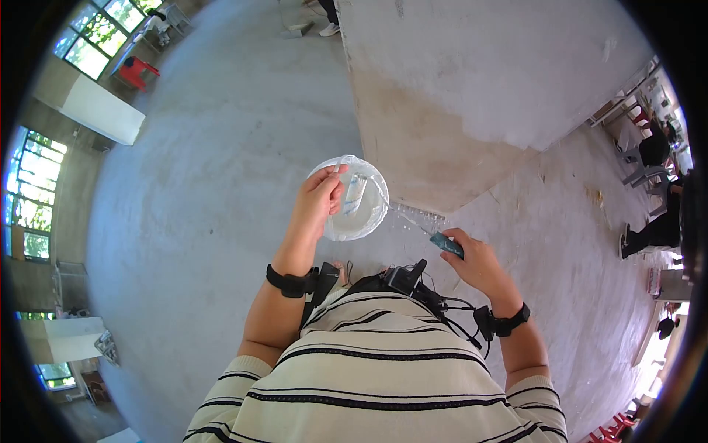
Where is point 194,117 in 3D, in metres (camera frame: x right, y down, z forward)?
(-1.556, -1.068, 1.640)

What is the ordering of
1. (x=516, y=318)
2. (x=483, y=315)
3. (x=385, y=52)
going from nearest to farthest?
(x=516, y=318) < (x=385, y=52) < (x=483, y=315)

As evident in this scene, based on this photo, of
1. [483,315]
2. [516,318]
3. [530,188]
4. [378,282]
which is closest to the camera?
[516,318]

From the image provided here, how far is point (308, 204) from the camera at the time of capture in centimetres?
31.1

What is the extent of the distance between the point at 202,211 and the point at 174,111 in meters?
1.253

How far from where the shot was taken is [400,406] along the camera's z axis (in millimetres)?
154

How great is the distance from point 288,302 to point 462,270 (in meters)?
0.281

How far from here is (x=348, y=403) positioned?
0.510 feet

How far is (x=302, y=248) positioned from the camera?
1.023ft

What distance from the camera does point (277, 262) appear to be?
31.2 cm

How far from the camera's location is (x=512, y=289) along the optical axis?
292mm

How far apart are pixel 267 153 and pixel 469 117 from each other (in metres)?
1.528

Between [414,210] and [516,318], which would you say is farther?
[414,210]

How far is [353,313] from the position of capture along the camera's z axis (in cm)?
34.5

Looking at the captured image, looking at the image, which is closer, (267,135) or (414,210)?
(414,210)

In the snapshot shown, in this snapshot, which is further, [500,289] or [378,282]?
[378,282]

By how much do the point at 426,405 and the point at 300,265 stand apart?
9.63 inches

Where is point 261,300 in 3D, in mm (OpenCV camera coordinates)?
(-140, 114, 315)

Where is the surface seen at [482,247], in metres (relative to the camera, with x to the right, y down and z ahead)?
(0.218, 0.035, 0.335)

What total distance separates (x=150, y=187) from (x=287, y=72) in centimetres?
180.9

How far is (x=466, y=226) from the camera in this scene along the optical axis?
1363 millimetres

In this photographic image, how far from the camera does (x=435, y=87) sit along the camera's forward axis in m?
0.374

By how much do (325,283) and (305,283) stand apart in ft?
0.104
